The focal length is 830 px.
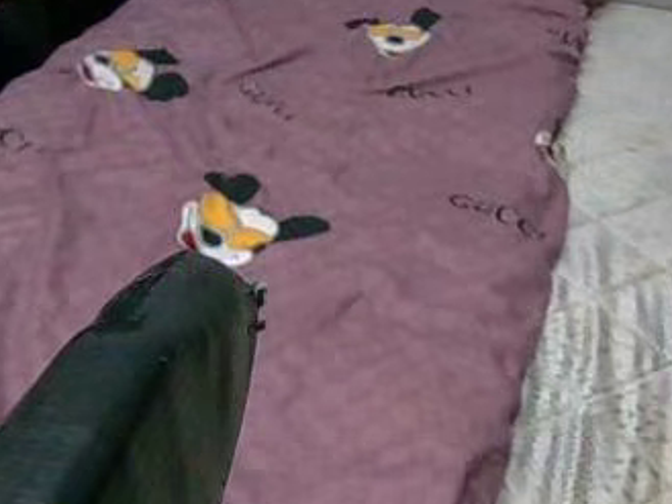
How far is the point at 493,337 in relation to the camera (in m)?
0.609

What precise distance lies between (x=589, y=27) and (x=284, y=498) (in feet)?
3.006

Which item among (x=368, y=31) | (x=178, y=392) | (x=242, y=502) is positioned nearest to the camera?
(x=178, y=392)

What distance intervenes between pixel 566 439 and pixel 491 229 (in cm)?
22.5

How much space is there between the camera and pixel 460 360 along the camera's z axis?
1.924ft

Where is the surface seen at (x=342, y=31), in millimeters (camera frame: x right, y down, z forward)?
(10, -276, 1050)

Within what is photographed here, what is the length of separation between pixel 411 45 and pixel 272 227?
0.397 m

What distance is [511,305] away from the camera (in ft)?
2.127

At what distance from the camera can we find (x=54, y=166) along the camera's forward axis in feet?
2.683

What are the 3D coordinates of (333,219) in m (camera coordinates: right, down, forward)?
(0.000, -0.028, 0.742)

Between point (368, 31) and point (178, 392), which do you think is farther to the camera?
point (368, 31)

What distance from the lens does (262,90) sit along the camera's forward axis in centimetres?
93.6

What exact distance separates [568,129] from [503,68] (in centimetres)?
11.6

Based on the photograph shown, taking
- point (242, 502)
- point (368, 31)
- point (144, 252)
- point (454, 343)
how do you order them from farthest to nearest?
point (368, 31) → point (144, 252) → point (454, 343) → point (242, 502)

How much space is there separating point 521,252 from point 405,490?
280 mm

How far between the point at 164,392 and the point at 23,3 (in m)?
1.274

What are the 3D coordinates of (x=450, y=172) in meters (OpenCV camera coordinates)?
(0.111, -0.077, 0.798)

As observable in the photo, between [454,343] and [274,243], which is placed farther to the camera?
[274,243]

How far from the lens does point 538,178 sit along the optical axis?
2.585ft

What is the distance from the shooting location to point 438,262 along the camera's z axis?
0.686 metres

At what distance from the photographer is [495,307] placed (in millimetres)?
641

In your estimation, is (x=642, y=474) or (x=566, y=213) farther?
(x=566, y=213)

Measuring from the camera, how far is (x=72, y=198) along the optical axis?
768mm
